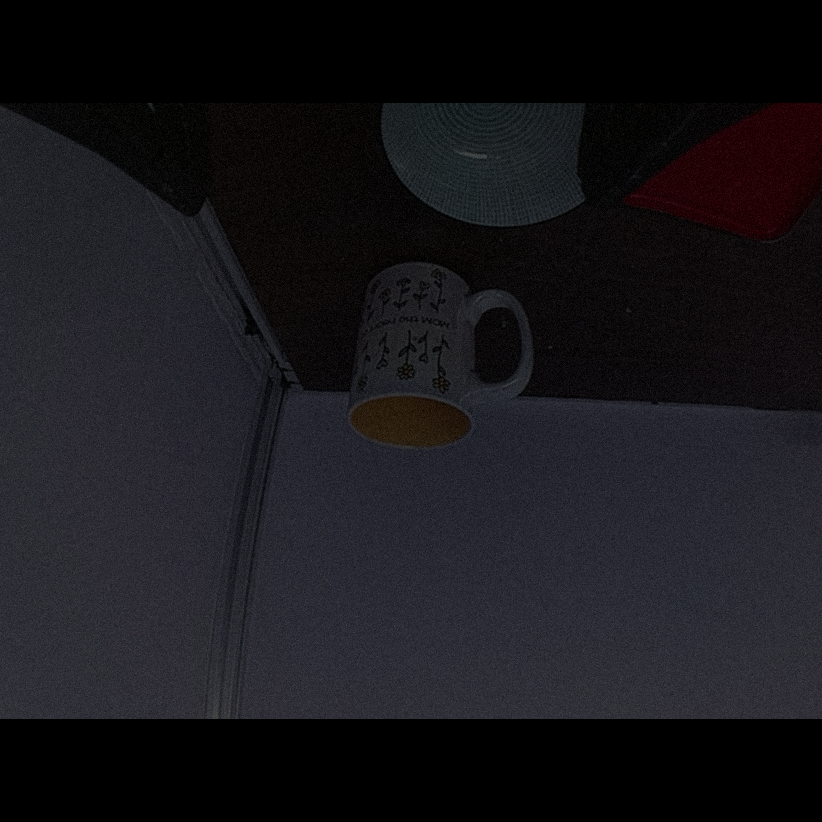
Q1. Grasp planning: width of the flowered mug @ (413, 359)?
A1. 12.3cm

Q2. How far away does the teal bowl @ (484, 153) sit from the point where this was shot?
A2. 20.4cm

